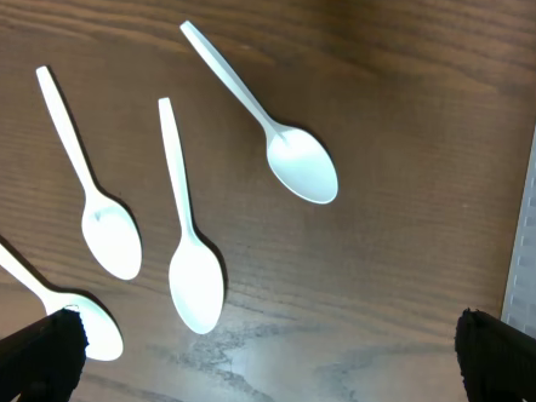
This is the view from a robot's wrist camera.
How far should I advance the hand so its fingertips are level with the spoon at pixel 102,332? Still 13.8 cm.
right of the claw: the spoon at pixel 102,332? No.
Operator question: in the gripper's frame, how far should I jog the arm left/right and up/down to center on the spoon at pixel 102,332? Shift 11.8 cm left and 14.2 cm down.
